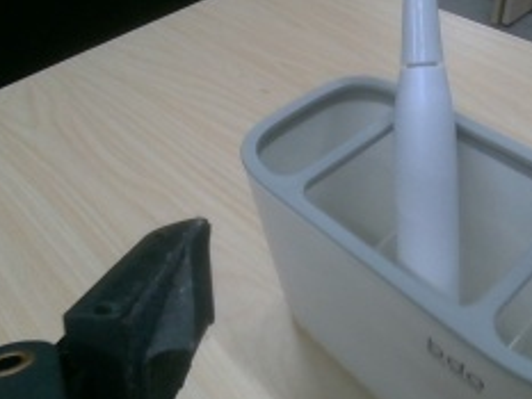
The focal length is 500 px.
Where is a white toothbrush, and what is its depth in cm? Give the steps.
Position in the image: (421, 156)
Endpoints: (396, 121), (455, 120)
Size in pixels = sqrt((455 - 396)^2 + (121 - 120)^2) = 59 px
Actual size ≈ 2.1 cm
Distance = focal length * actual size / size in pixels = 500 * 2.1 / 59 = 17.8 cm
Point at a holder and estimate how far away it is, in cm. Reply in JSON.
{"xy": [425, 318], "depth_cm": 14.0}
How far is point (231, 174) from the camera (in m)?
0.339
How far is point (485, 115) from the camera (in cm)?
36.8
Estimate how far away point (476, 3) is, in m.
1.858
